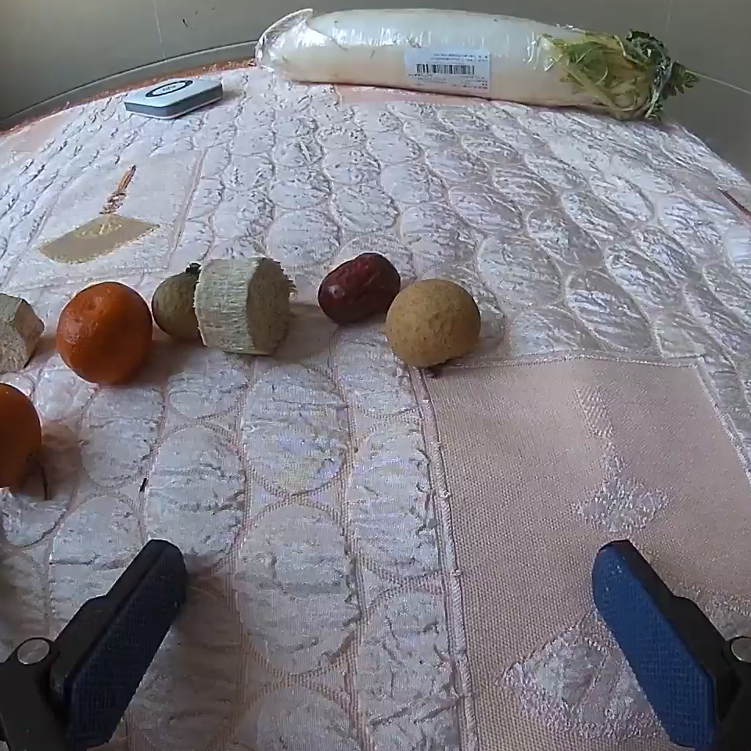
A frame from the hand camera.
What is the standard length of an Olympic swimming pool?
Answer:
An Olympic swimming pool is 50 metres long.
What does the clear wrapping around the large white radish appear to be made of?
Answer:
Thin transparent plastic
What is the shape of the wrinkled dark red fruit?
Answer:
The wrinkled dark red fruit is oval.
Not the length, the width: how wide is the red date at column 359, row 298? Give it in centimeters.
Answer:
2.8cm
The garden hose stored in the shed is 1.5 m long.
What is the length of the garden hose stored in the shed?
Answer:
The garden hose is 1.5 m long.
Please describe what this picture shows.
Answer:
The picture shows several fruits, pale cut chunks and a plastic-wrapped white radish on a pale pink quilted cover, with two blue-padded gripper fingers in the foreground.
